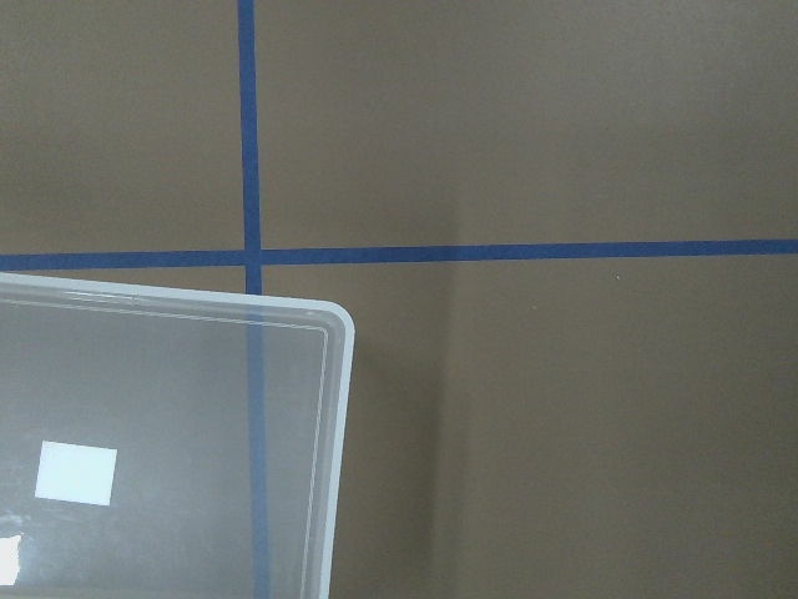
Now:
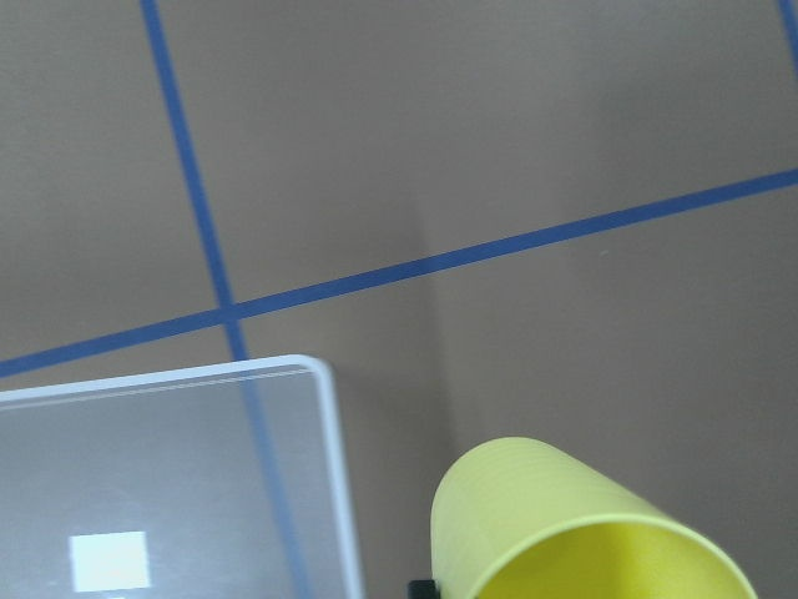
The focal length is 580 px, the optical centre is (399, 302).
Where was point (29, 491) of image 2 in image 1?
[11, 386]
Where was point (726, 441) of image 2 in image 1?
[693, 480]
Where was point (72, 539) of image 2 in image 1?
[45, 444]
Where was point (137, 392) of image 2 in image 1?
[144, 312]
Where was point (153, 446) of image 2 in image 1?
[148, 368]
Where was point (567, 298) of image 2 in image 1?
[576, 314]
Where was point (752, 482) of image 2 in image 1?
[708, 524]
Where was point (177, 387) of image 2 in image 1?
[185, 316]
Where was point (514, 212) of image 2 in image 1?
[544, 222]
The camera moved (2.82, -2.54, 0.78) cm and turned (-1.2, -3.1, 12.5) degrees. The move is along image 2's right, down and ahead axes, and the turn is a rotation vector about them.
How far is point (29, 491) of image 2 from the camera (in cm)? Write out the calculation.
Same point in image 1: (11, 386)
Lens distortion: small
Without the rotation = (11, 386) rotated by (1.2, 3.1, -12.5) degrees = (81, 447)
Parallax in x = 81 - 29 = 52 px
Pixels from centre = 81 - 399 = -318 px
Depth = (focal length * move right - pixels from centre * move ahead) / parallax = (580 * 2.82 - (-318) * 0.78) / 52 = (1635.6 - (-248.04)) / 52 = 1883.64 / 52 = 36.2 cm
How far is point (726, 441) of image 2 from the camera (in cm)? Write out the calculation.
Same point in image 1: (693, 480)
Lens distortion: small
Without the rotation = (693, 480) rotated by (1.2, 3.1, -12.5) degrees = (763, 399)
Parallax in y = 399 - 441 = -42 px
Pixels from centre = 399 - 302 = 97 px
Depth = (focal length * move down - pixels from centre * move ahead) / parallax = (580 * (-2.54) - 97 * 0.78) / (-42) = (-1473.2 - 75.66) / (-42) = -1548.86 / (-42) = 36.9 cm
